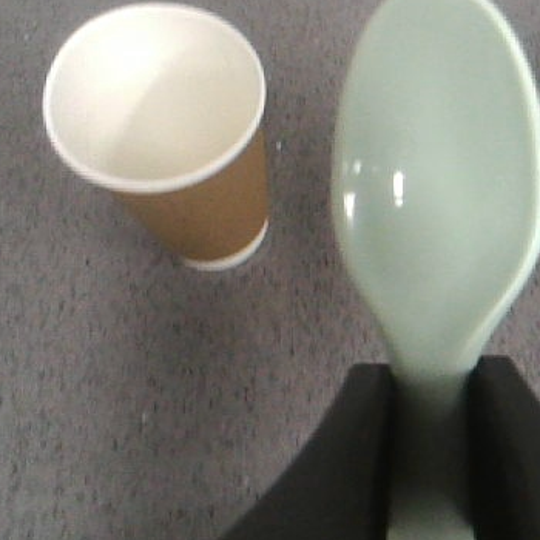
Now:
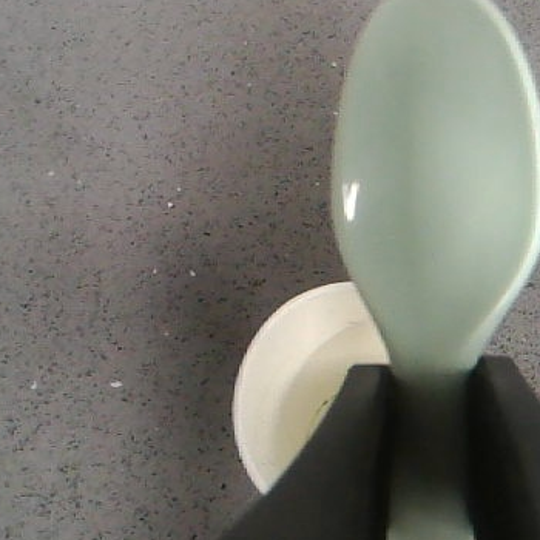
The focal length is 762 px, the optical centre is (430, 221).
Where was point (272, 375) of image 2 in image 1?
[82, 102]
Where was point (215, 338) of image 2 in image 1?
hidden
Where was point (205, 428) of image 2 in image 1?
[64, 218]
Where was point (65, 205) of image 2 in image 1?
out of view
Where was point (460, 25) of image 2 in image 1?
moved
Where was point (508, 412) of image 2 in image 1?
on the gripper
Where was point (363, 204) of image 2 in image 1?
moved
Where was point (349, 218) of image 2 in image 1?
moved
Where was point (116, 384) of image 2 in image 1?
out of view
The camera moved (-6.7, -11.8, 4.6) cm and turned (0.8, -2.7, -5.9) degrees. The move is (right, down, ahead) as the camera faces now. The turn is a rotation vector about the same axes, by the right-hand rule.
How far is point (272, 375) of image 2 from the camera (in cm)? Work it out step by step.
Same point in image 1: (82, 102)
Lens distortion: small
Without the rotation = (82, 102) rotated by (-0.8, 2.7, 5.9) degrees = (138, 83)
Shift in y = 83 - 375 = -292 px
Pixels from centre = 83 - 221 = -138 px
Depth = (focal length × move down - pixels from centre × move ahead) / shift = (762 × (-11.8) - (-138) × 4.6) / (-292) = (-8991.6 - (-634.8)) / (-292) = -8356.8 / (-292) = 28.6 cm
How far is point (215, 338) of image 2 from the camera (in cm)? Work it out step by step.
Same point in image 1: hidden, so can't triangulate
Depth ≈ 40.2 cm
